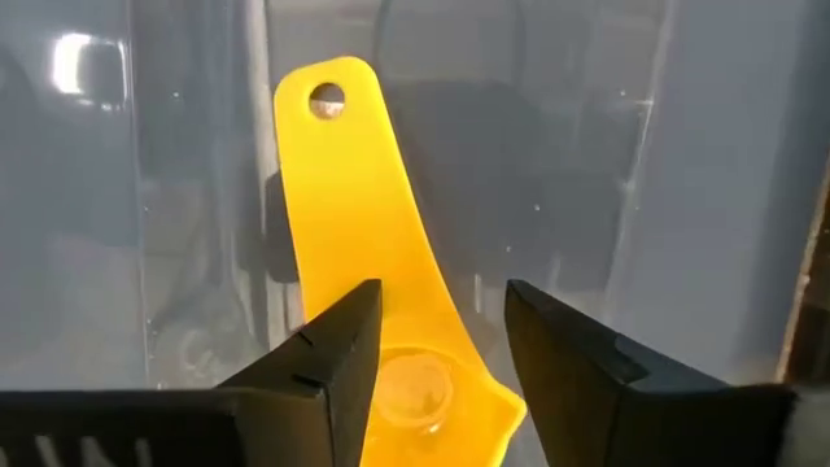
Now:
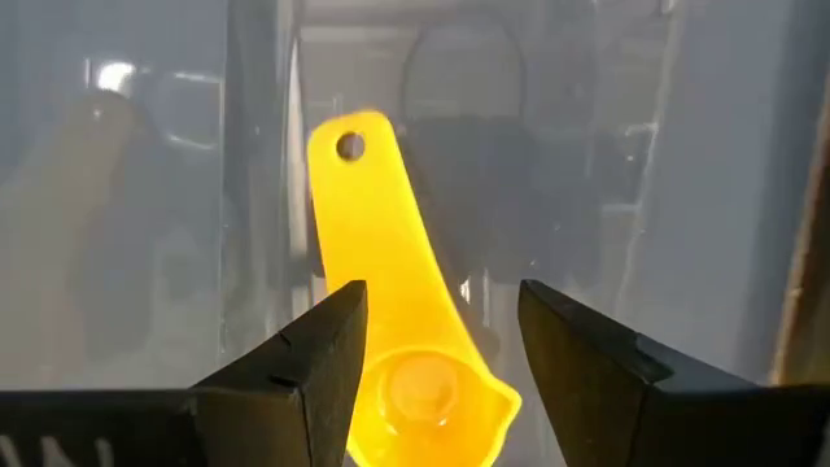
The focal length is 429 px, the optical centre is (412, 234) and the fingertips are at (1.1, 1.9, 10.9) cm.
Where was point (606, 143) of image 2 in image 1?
[600, 117]
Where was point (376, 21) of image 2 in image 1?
out of view
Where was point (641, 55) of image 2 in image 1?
[637, 25]
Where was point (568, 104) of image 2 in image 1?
[562, 72]
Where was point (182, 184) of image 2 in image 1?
[82, 153]
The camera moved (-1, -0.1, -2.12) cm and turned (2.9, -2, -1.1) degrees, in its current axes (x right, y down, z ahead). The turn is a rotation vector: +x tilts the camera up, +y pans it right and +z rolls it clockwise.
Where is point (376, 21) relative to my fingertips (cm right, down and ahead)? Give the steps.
Same point in image 1: out of view, so can't triangulate
Depth by eye ≈ 12.8 cm
Right of the camera = (x − centre x) × depth / focal length = (376 − 412) × 12.8 / 429 = -1.1 cm
Down from the camera = (y − centre y) × depth / focal length = (21 − 234) × 12.8 / 429 = -6.4 cm
Offset = (right, down, depth) − fingertips = (-1.1, -6.4, 12.8) − (1.1, 1.9, 10.9) = (-2.2, -8.3, 1.9) cm
Between the fingers? no
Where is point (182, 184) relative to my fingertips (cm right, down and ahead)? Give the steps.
Same point in image 1: (82, 153)
Lens distortion: small
With the camera's turn undone = (82, 153) rotated by (-2.9, 2, 1.1) degrees = (109, 171)
Shift in x = 109 − 182 = -73 px
Pixels from centre = 109 − 412 = -303 px
Depth = (focal length × move right − pixels from centre × move ahead) / shift = (429 × (-1) − (-303) × (-2.12)) / (-73) = (-429 − 642.36) / (-73) = -1071.36 / (-73) = 14.7 cm
Right of the camera = (x − centre x) × depth / focal length = (182 − 412) × 14.7 / 429 = -7.9 cm
Down from the camera = (y − centre y) × depth / focal length = (184 − 234) × 14.7 / 429 = -1.7 cm
Offset = (right, down, depth) − fingertips = (-7.9, -1.7, 14.7) − (1.1, 1.9, 10.9) = (-9.0, -3.6, 3.8) cm
Between the fingers? no
